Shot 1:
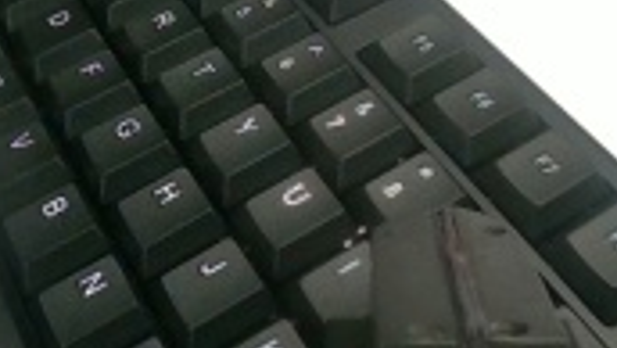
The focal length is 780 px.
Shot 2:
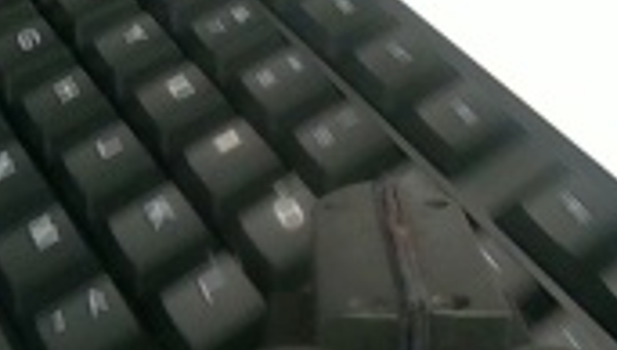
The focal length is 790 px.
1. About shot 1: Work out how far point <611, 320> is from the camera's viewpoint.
120 mm
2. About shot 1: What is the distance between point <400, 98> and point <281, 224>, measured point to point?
38 mm
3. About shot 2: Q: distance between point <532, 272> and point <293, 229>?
41 mm
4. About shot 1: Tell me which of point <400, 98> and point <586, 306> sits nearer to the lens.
point <586, 306>
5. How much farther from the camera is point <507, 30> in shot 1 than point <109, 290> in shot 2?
56 mm
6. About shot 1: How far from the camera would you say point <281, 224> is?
136 mm
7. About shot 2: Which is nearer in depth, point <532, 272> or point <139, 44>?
point <532, 272>
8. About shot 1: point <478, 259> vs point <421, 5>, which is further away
point <421, 5>
